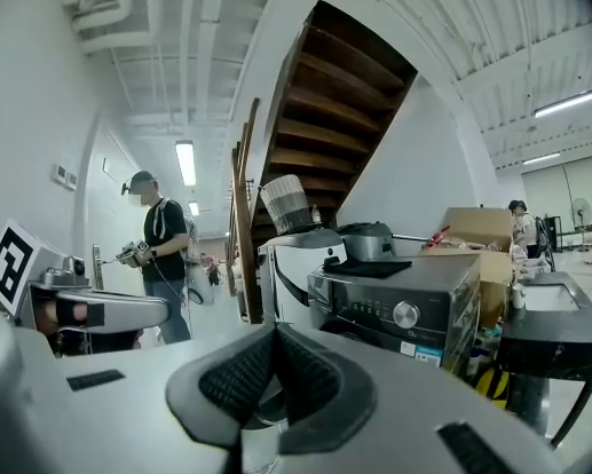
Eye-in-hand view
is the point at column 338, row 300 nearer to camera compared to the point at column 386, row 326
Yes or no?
No.
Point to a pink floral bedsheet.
No pink floral bedsheet visible.
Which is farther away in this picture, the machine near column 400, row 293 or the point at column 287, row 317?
The point at column 287, row 317.
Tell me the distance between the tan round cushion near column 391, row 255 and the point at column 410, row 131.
Not in view.
